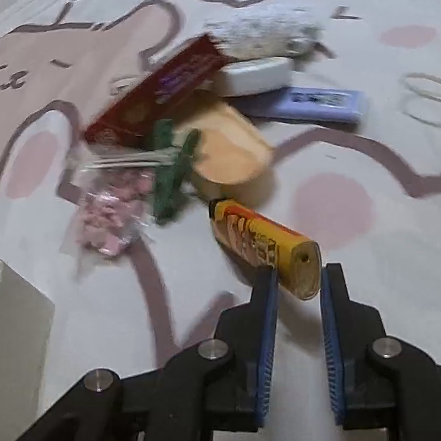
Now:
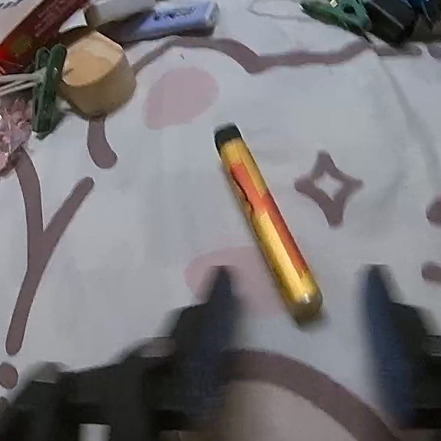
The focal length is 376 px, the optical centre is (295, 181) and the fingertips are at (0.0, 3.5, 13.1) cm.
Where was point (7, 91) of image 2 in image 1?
[120, 163]
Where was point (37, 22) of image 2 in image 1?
[159, 87]
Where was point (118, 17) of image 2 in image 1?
[254, 92]
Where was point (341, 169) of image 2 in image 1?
out of view
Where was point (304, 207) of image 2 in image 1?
out of view
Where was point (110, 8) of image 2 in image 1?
[246, 81]
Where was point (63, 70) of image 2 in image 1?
[194, 155]
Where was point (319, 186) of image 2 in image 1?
out of view
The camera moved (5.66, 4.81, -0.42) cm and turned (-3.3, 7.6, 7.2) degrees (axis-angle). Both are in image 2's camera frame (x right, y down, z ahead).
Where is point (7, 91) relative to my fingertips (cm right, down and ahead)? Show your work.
Match in image 1: (120, 163)
Lens distortion: too large to triangulate
Depth by eye ≈ 17.1 cm
Right of the camera ≈ -17.3 cm
Down from the camera ≈ -5.4 cm
Offset = (right, down, depth) - fingertips = (-17.3, -5.4, 17.1) - (0.0, 3.5, 13.1) = (-17.3, -8.9, 4.0) cm
Between the fingers? no
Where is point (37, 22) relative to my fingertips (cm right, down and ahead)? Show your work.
Match in image 1: (159, 87)
Lens distortion: too large to triangulate
Depth by eye ≈ 17.3 cm
Right of the camera ≈ -15.6 cm
Down from the camera ≈ -9.7 cm
Offset = (right, down, depth) - fingertips = (-15.6, -9.7, 17.3) - (0.0, 3.5, 13.1) = (-15.6, -13.2, 4.2) cm
Between the fingers? no
